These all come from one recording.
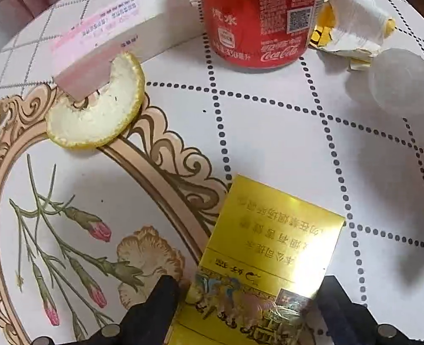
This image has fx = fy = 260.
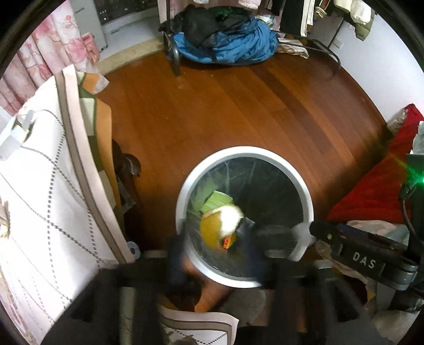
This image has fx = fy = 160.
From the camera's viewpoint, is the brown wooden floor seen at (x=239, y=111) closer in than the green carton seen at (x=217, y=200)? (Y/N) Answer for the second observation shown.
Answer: N
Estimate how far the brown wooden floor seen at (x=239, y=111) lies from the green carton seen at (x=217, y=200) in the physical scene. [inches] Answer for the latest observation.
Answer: 16.8 inches
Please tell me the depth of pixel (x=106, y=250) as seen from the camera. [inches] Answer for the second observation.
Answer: 5.4 inches
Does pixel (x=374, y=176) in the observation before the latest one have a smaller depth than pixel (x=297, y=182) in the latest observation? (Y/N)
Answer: Y
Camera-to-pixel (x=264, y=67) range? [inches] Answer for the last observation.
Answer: 30.3 inches
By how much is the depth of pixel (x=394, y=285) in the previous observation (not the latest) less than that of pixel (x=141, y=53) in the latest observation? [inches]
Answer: 27.1 inches
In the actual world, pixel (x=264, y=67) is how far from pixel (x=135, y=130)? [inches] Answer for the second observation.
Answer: 31.4 inches
